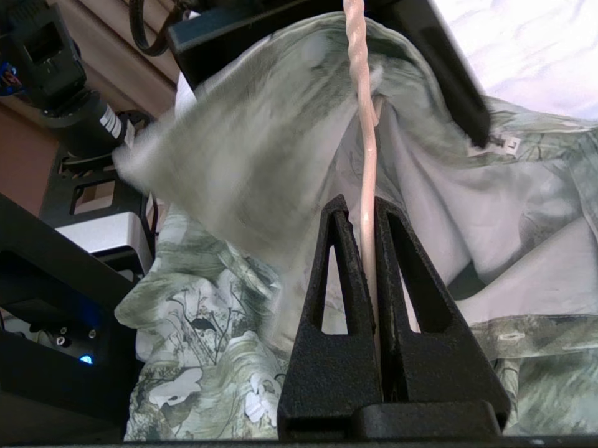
I want to know how far the spot at pixel (125, 236) is from the spot at pixel (30, 233). Give it in cm. Leave out the unit. 17.1
Which is nearer to the camera, would you say: the spot at pixel (55, 427) or the spot at pixel (125, 236)? spot at pixel (55, 427)
How far back from the lens is the spot at pixel (474, 48) (cm)? Leave out the unit. 38.8
Which of the two, the spot at pixel (81, 92) or the spot at pixel (239, 336), is further from the camera? spot at pixel (81, 92)
How far off is the spot at pixel (519, 395) from whoever took this picture (cm)? Leave out the unit. 21.8
the depth at the spot at pixel (30, 233) (cm)? Leave out the unit. 34.7
